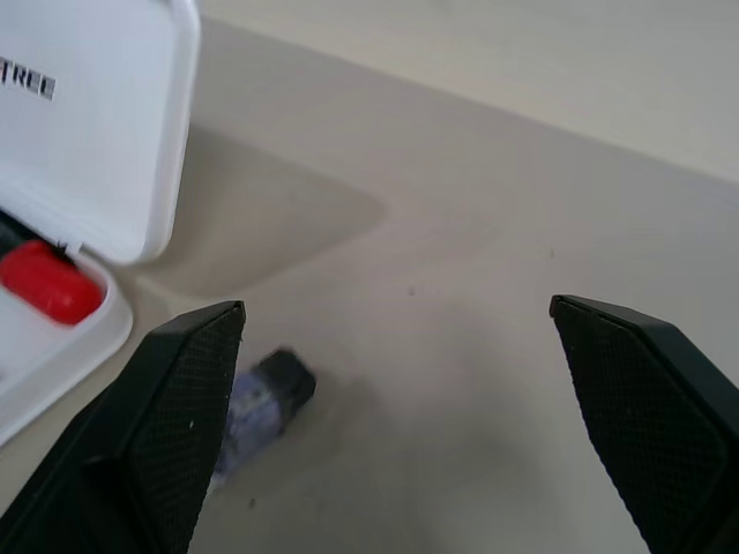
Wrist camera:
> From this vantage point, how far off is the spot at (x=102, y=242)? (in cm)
Its depth is about 14 centimetres.
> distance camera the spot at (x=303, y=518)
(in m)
Depth: 0.11 metres.
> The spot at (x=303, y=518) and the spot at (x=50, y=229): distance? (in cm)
roughly 13 centimetres
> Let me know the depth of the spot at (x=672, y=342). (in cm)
Somewhere near 7 centimetres.
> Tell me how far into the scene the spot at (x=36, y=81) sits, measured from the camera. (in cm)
It's roughly 14 centimetres from the lens.
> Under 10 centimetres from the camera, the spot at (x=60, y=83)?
No
